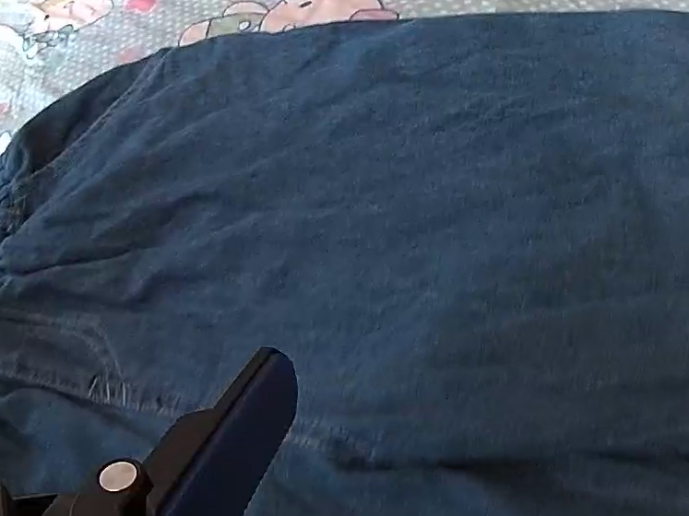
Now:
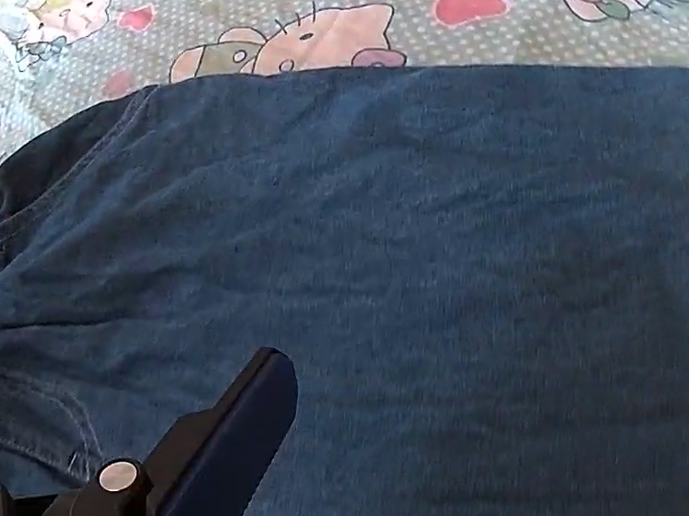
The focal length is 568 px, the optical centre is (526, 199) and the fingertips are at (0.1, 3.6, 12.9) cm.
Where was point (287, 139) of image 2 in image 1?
[295, 83]
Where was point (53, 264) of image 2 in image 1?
[76, 207]
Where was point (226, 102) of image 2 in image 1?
[237, 57]
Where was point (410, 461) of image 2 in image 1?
[419, 336]
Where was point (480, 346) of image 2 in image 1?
[477, 240]
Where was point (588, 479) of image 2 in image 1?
[583, 345]
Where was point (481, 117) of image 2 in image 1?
[469, 54]
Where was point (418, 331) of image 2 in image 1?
[421, 231]
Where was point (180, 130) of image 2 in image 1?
[195, 83]
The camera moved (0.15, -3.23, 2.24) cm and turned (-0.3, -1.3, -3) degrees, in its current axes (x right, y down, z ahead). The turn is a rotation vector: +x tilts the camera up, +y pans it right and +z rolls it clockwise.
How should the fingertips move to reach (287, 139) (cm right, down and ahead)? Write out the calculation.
Same point in image 1: (295, 83)
Lens distortion: too large to triangulate
Depth by eye ≈ 19.9 cm
Right of the camera ≈ -9.0 cm
Down from the camera ≈ -2.2 cm
From the fingertips = (right, down, depth) - fingertips = (-9.0, -2.2, 19.9) - (0.1, 3.6, 12.9) = (-9.1, -5.8, 7.0) cm
Between the fingers? no
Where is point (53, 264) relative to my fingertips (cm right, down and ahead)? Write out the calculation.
Same point in image 1: (76, 207)
Lens distortion: too large to triangulate
Depth by eye ≈ 16.5 cm
Right of the camera ≈ -18.7 cm
Down from the camera ≈ 2.6 cm
From the fingertips = (right, down, depth) - fingertips = (-18.7, 2.6, 16.5) - (0.1, 3.6, 12.9) = (-18.8, -1.0, 3.6) cm
Between the fingers? no
